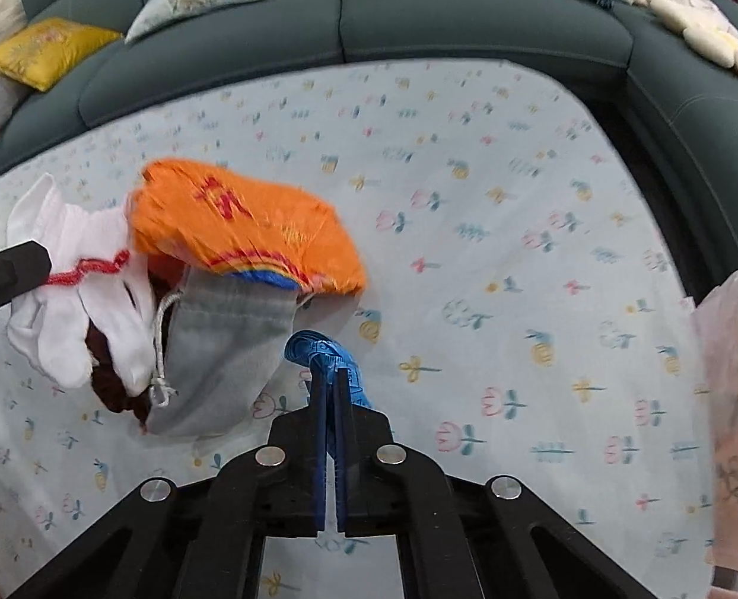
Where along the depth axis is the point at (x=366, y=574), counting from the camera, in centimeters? 14 centimeters
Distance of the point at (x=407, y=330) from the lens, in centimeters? 20 centimeters
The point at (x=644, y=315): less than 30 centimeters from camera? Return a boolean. True
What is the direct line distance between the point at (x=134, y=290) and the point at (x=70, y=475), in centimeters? 16 centimeters
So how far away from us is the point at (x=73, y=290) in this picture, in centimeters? 11 centimeters
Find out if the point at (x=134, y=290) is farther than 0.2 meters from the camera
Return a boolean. False
